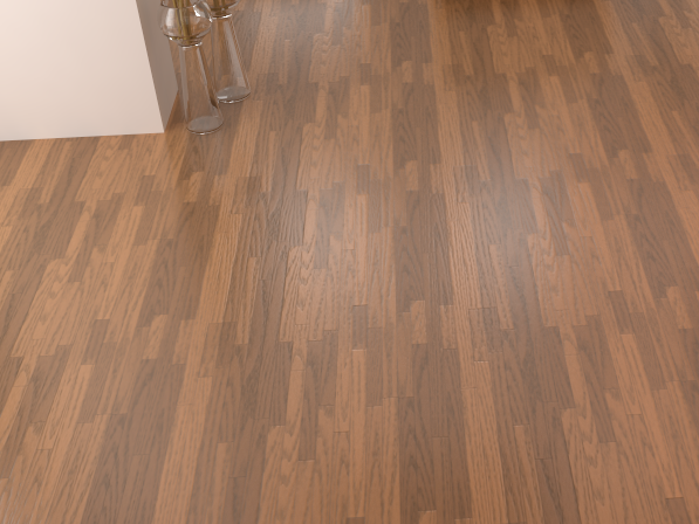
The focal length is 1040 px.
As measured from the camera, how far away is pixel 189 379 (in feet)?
10.1

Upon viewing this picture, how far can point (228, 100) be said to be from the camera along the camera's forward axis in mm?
4322

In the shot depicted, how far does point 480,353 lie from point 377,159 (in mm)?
1113

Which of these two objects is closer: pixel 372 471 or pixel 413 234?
pixel 372 471

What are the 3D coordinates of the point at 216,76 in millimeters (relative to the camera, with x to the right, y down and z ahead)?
(-546, -763, 4290)

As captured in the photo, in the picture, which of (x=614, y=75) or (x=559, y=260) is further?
(x=614, y=75)

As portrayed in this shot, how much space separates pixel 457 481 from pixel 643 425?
54 cm

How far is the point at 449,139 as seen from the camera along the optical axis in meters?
3.98

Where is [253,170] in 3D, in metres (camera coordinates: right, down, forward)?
(-0.36, -0.35, 3.92)

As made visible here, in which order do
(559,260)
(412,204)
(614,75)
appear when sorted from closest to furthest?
(559,260) < (412,204) < (614,75)

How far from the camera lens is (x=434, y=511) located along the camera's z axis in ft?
8.65

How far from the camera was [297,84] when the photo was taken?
174 inches

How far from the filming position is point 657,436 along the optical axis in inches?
108

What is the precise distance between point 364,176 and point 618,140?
0.98 meters

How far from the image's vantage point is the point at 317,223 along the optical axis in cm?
362

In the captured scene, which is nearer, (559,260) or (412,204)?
(559,260)

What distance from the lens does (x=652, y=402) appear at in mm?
2843

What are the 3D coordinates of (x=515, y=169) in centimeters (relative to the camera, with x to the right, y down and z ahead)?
(61, -34, 379)

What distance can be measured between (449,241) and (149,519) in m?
1.34

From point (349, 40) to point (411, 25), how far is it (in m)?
0.31

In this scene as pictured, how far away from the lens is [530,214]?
3.56 metres

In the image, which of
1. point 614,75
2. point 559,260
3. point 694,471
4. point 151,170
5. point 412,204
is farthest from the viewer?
point 614,75

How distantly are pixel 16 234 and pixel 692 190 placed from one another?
2.37 m
